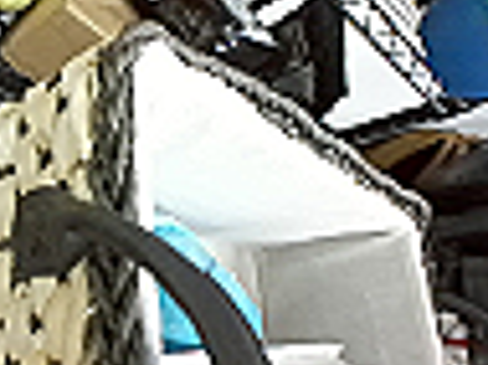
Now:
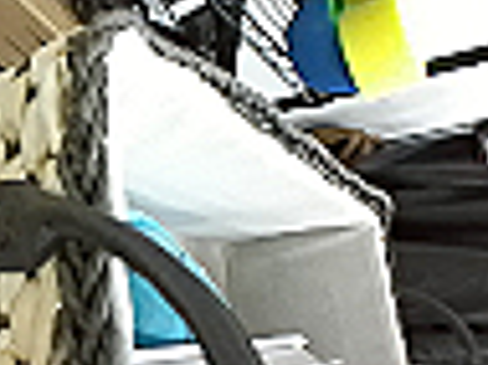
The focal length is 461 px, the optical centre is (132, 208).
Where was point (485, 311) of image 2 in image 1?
out of view
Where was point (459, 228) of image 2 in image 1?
out of view
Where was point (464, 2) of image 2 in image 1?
out of view
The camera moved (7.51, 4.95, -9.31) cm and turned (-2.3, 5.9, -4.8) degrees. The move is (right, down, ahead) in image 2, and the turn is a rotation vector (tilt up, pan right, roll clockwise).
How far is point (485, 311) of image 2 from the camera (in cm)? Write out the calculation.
Same point in image 1: out of view, so can't triangulate
Estimated depth ≈ 115.7 cm
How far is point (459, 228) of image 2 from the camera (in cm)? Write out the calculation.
Same point in image 1: out of view, so can't triangulate
Estimated depth ≈ 125.7 cm
